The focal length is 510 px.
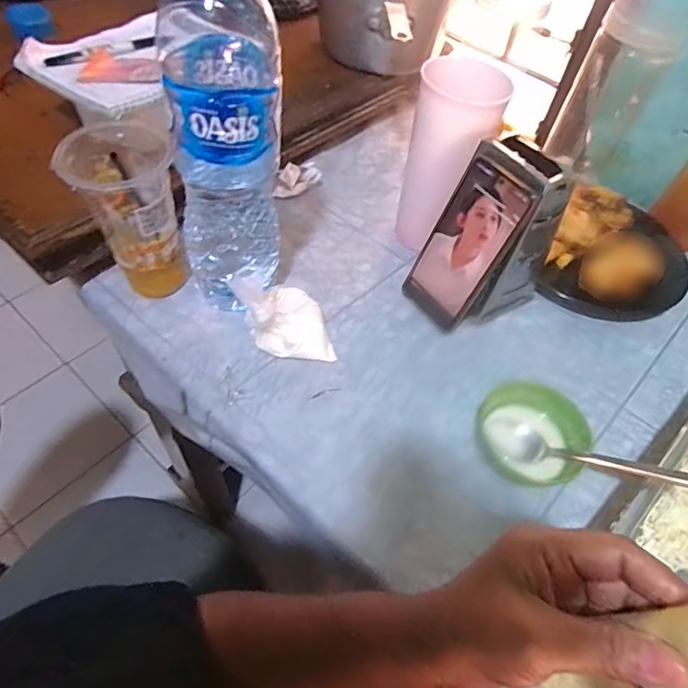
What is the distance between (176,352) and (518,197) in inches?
13.78

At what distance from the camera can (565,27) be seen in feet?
2.266

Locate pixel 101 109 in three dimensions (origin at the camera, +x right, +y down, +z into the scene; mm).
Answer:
(-222, -215, 462)

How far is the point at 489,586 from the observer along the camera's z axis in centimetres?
23.4

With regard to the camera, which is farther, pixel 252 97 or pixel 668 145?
pixel 668 145

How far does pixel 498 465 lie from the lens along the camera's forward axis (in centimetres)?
44.3

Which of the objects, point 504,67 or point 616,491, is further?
point 504,67

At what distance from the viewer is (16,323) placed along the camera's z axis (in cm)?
149.9

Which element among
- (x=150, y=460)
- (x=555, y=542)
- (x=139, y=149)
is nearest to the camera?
(x=555, y=542)

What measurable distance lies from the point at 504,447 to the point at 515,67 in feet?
1.950

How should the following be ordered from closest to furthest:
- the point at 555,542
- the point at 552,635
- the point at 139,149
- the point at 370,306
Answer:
the point at 552,635, the point at 555,542, the point at 139,149, the point at 370,306

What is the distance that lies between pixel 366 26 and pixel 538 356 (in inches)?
17.87

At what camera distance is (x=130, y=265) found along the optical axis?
490 mm

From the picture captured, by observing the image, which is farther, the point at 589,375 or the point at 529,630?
the point at 589,375

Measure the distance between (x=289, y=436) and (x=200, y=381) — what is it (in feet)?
0.345

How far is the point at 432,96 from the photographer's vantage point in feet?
1.596

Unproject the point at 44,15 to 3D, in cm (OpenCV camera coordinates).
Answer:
(-42.7, -47.0, 72.2)

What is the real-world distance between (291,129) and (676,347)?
50.7 centimetres

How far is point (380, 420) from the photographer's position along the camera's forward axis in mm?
468

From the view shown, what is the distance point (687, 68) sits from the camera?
0.597 meters

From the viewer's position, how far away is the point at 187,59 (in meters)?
0.387

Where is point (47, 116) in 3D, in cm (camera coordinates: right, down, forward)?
(-38.2, -29.4, 65.2)

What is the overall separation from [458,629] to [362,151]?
2.068ft
